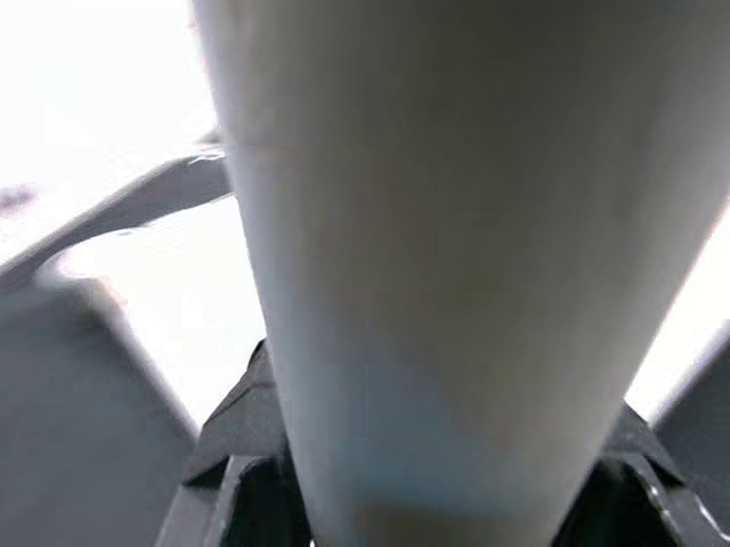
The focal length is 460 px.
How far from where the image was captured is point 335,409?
62 mm

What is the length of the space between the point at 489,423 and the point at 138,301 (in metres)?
0.314

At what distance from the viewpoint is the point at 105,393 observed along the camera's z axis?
11.58 inches

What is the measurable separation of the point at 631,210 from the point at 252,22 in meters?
0.049

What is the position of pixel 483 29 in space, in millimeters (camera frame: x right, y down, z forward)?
(12, -24, 46)

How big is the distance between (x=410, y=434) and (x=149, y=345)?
290mm

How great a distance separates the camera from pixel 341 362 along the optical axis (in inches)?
2.30

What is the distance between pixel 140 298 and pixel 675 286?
1.084 feet

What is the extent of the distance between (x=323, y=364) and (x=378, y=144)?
0.029 meters

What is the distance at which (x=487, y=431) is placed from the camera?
0.064 meters

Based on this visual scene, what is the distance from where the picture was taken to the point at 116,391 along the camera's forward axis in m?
0.295

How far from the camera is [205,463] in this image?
63 mm

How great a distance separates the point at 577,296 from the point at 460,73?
0.030 metres

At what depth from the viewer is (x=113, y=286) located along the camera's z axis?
1.094ft

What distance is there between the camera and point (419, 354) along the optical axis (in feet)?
0.185

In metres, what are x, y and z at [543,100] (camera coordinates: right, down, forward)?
(0.018, -0.017, 0.048)

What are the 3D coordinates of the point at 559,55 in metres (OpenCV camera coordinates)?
(0.020, -0.022, 0.048)

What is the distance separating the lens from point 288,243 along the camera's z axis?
5.5cm

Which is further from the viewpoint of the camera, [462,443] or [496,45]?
[462,443]
